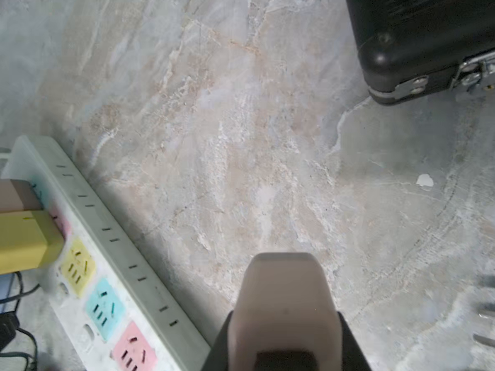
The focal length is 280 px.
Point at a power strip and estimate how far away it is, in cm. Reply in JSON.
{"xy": [139, 345], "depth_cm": 19.8}
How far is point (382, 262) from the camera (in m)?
0.170
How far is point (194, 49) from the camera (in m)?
0.235
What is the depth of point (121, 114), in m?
0.262
